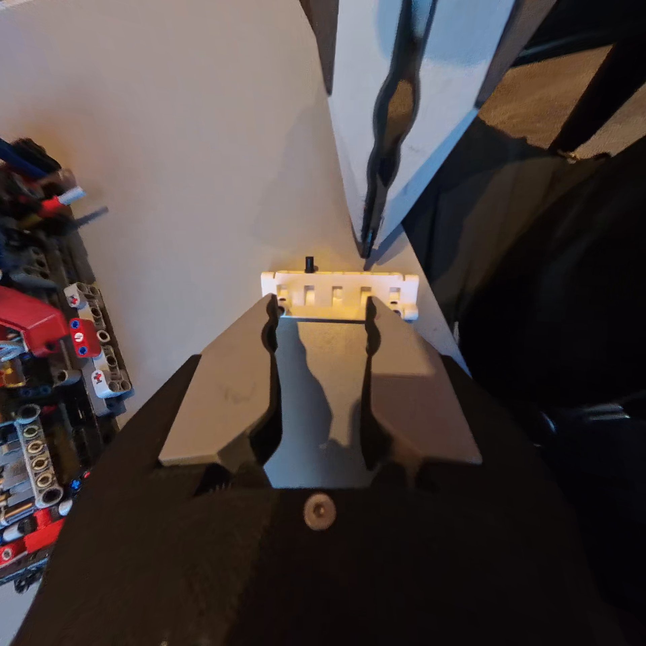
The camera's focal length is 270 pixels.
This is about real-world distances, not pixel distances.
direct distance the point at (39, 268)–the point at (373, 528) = 22.3 cm
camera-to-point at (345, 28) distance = 10.6 cm
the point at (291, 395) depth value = 15.7 cm
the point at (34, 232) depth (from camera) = 17.4 cm
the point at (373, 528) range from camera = 4.8 cm
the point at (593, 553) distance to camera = 14.7 cm
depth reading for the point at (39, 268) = 16.2 cm
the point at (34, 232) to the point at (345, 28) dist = 21.3 cm
